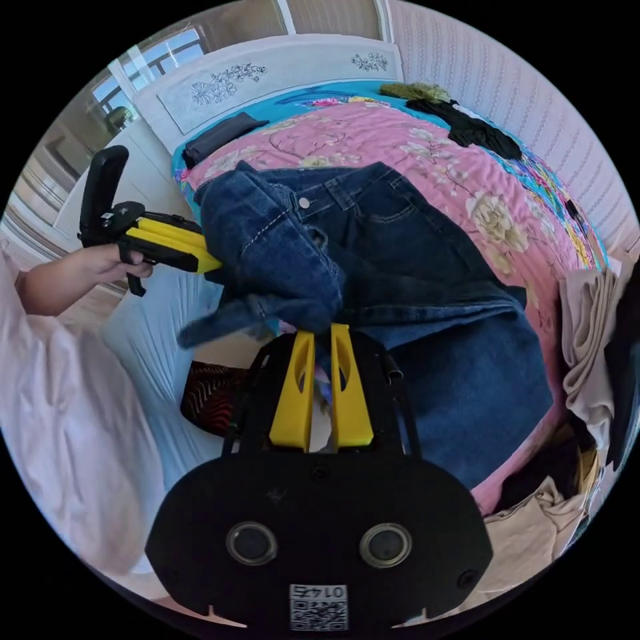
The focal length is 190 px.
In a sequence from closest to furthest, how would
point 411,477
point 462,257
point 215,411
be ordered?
point 411,477, point 462,257, point 215,411

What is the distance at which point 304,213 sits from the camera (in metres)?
0.26

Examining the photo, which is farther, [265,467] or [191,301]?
[191,301]

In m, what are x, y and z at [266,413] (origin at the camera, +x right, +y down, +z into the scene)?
(-0.022, 0.034, 0.067)

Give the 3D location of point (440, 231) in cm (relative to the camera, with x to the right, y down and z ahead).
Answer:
(19.8, -16.0, 25.1)

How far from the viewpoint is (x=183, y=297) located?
329 mm

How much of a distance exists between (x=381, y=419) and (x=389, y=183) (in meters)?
0.38

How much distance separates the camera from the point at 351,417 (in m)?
0.07

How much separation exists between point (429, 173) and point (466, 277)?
0.31 meters

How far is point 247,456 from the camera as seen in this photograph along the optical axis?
47 mm

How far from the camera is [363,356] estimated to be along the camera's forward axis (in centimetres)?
9.2

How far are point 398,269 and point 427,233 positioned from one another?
0.312 ft

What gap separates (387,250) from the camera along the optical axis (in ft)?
0.85

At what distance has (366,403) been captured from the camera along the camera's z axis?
0.07 metres

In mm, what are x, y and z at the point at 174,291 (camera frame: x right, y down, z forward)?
(-306, -72, 313)

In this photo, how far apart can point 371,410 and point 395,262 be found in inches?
9.58

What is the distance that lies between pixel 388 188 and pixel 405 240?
0.12 meters

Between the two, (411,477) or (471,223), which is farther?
(471,223)

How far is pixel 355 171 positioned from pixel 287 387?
1.220 ft

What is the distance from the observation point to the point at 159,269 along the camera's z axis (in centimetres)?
30.5

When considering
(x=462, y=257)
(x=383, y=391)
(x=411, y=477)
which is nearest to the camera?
(x=411, y=477)

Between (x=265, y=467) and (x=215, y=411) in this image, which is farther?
(x=215, y=411)

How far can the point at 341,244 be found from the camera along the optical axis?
0.26 meters
